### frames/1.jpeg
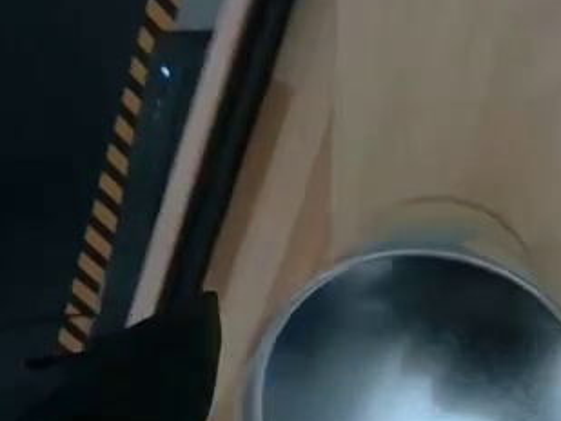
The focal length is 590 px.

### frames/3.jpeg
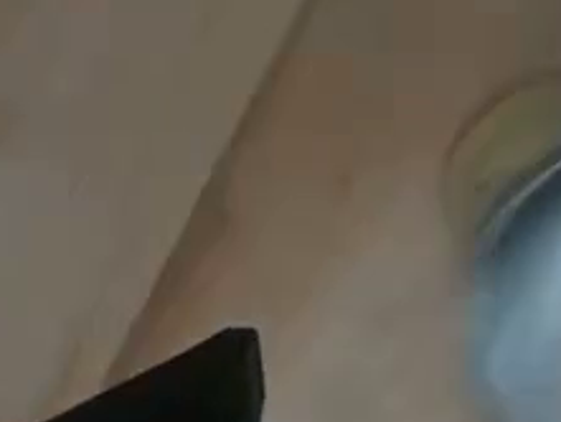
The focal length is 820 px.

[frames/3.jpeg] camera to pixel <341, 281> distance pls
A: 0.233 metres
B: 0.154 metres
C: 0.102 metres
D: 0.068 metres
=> A
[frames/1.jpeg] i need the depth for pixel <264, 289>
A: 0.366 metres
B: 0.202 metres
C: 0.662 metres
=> A
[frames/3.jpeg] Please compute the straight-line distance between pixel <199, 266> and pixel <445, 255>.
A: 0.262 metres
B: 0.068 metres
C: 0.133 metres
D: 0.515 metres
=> B
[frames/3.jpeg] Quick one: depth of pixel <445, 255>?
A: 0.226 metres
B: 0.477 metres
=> A
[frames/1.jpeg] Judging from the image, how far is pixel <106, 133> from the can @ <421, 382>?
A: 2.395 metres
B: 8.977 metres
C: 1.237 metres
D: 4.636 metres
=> C
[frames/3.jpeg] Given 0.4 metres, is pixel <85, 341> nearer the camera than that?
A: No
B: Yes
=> B
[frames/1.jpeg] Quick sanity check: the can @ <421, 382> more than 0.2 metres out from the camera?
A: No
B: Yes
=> A
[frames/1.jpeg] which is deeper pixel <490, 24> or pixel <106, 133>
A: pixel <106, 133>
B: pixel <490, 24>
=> A
